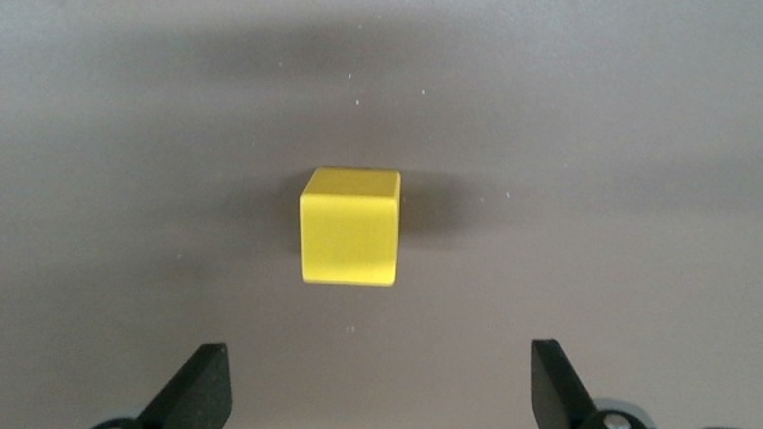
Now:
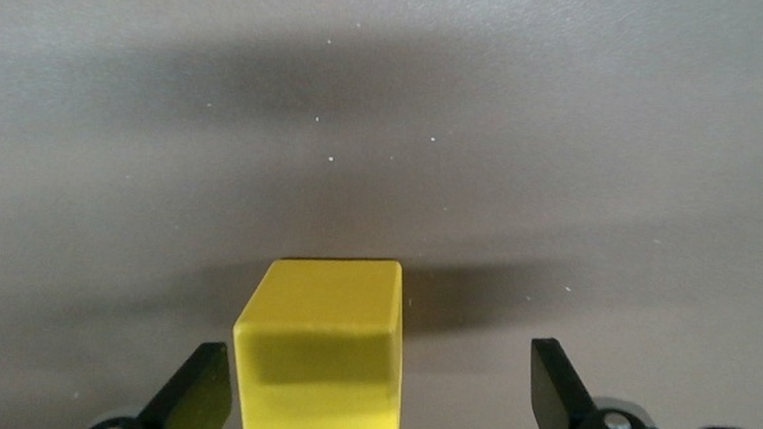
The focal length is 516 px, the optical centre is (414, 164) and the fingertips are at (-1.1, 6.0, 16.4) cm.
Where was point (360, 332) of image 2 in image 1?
[375, 203]
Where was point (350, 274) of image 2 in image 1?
[367, 176]
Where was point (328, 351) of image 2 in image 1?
[356, 213]
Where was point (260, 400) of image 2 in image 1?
[314, 242]
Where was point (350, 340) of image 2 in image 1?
[370, 208]
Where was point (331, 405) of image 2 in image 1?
[356, 247]
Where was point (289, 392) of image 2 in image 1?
[331, 238]
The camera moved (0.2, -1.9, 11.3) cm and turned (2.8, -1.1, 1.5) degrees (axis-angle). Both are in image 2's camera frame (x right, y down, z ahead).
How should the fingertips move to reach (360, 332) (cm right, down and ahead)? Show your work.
In image 1: (375, 203)
Lens distortion: small
Corrected for the turn = (375, 203) rotated by (-2.8, 1.1, -1.5) degrees = (386, 229)
Shift in y = 229 − 332 = -103 px
Pixels from centre = 229 − 164 = 65 px
Depth = (focal length × move down − pixels from centre × move ahead) / shift = (516 × (-1.9) − 65 × 11.3) / (-103) = (-980.4 − 734.5) / (-103) = -1714.9 / (-103) = 16.6 cm
Right of the camera = (x − centre x) × depth / focal length = (360 − 414) × 16.6 / 516 = -1.7 cm
Down from the camera = (y − centre y) × depth / focal length = (332 − 164) × 16.6 / 516 = 5.4 cm
Offset = (right, down, depth) − fingertips = (-1.7, 5.4, 16.6) − (-1.1, 6.0, 16.4) = (-0.6, -0.6, 0.2) cm
Is that point where the fingertips would close? yes
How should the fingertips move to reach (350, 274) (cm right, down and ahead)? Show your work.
In image 1: (367, 176)
Lens distortion: small
Corrected for the turn = (367, 176) rotated by (-2.8, 1.1, -1.5) degrees = (378, 202)
Shift in y = 202 − 274 = -72 px
Pixels from centre = 202 − 164 = 38 px
Depth = (focal length × move down − pixels from centre × move ahead) / shift = (516 × (-1.9) − 38 × 11.3) / (-72) = (-980.4 − 429.4) / (-72) = -1409.8 / (-72) = 19.6 cm
Right of the camera = (x − centre x) × depth / focal length = (350 − 414) × 19.6 / 516 = -2.4 cm
Down from the camera = (y − centre y) × depth / focal length = (274 − 164) × 19.6 / 516 = 4.2 cm
Offset = (right, down, depth) − fingertips = (-2.4, 4.2, 19.6) − (-1.1, 6.0, 16.4) = (-1.3, -1.8, 3.2) cm
Is that point where the fingertips would close? no
